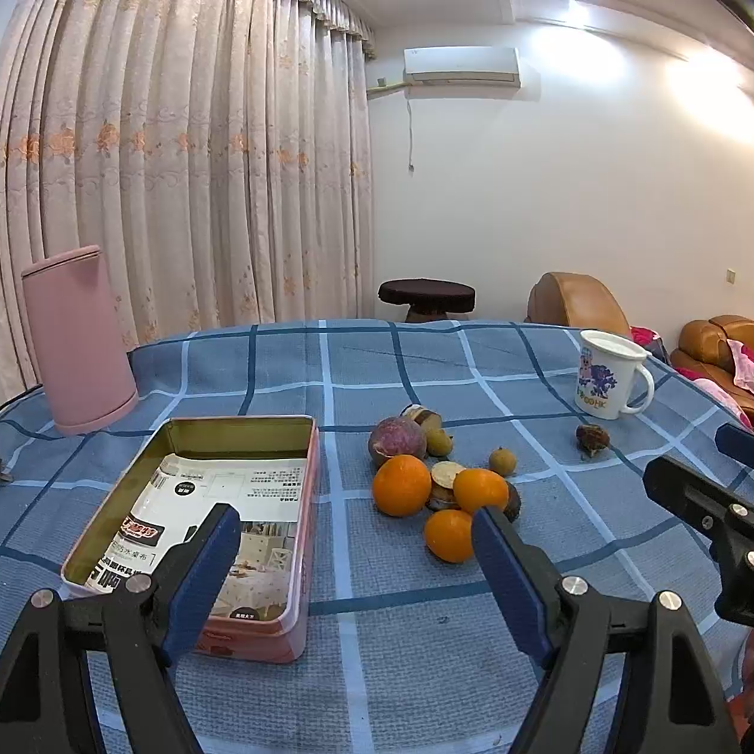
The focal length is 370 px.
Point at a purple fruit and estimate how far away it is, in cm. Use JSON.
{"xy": [394, 434], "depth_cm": 30.2}
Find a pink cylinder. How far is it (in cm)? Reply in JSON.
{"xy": [86, 375], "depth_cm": 36.7}
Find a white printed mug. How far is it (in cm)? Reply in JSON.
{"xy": [610, 359], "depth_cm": 36.4}
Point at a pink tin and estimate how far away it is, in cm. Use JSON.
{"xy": [278, 640], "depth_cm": 15.3}
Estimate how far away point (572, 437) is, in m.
0.363
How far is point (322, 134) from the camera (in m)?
1.717
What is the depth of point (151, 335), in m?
1.126
